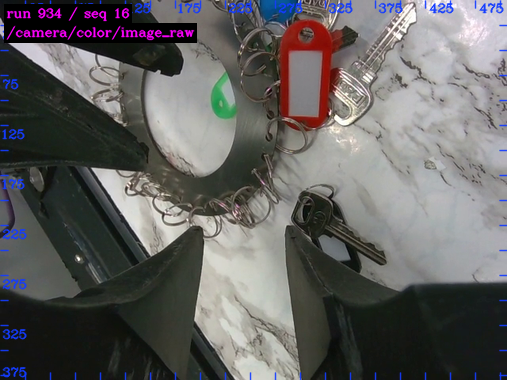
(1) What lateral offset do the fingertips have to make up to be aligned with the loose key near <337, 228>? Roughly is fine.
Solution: right: 2 in
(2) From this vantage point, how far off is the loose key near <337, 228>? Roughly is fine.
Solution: 6 in
